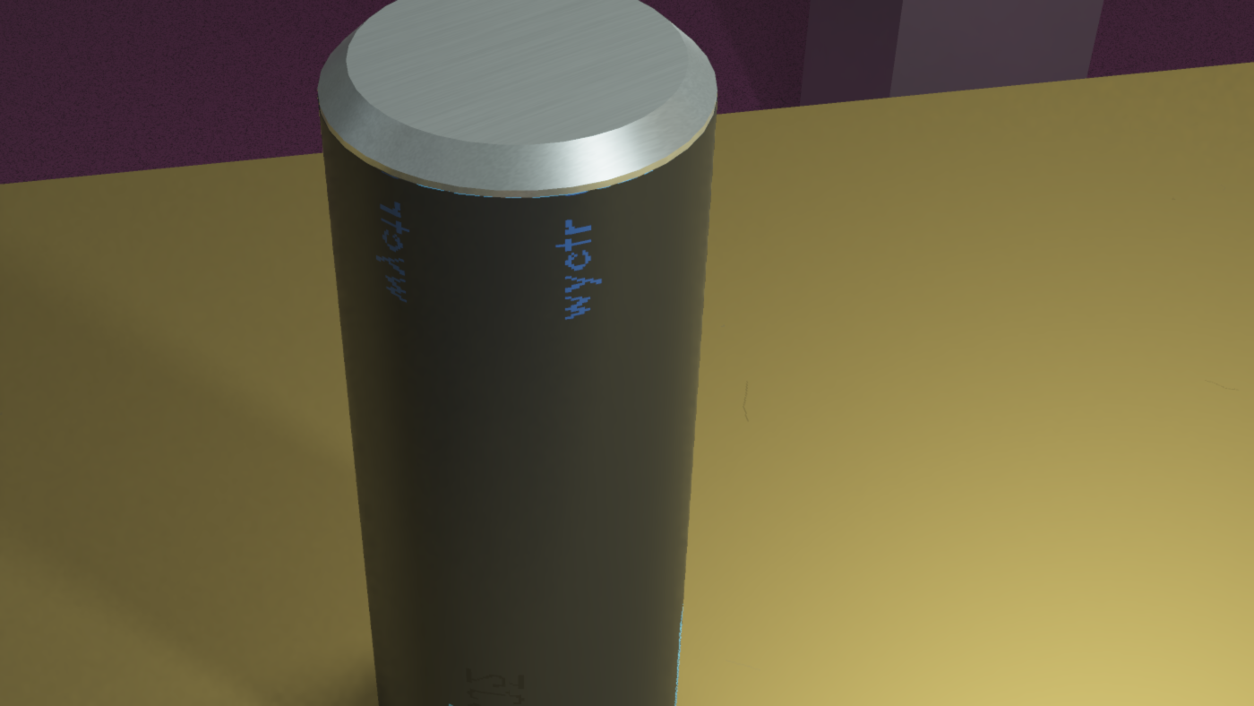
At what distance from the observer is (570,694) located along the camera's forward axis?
0.27m

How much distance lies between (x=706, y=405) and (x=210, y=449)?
4.20 inches

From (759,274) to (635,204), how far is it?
20.3cm

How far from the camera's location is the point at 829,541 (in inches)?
13.63

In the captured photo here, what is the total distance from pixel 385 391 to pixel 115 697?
0.11 m

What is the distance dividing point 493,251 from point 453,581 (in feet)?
0.20

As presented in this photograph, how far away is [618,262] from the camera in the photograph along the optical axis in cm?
22.0

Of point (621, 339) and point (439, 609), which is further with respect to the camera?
point (439, 609)

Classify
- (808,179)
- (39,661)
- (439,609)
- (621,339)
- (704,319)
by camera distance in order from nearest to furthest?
(621,339)
(439,609)
(39,661)
(704,319)
(808,179)

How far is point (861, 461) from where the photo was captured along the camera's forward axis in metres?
0.36

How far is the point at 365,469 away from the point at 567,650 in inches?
1.64

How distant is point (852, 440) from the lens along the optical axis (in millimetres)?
370

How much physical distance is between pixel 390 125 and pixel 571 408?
46 millimetres

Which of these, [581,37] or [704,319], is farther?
[704,319]

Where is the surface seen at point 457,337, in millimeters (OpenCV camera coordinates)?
(-22, -2, 224)

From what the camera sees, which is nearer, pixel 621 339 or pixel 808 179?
pixel 621 339

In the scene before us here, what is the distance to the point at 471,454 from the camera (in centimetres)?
23.6

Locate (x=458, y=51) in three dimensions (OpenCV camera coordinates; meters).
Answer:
(-0.022, -0.040, 0.227)

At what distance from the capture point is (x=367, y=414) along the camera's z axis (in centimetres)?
24.5

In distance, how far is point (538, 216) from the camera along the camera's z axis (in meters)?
0.21

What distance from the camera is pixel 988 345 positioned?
39.7cm

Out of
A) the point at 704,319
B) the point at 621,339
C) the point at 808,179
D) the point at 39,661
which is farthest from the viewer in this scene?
the point at 808,179

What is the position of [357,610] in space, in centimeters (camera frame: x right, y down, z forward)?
(-5.1, 4.9, 32.9)
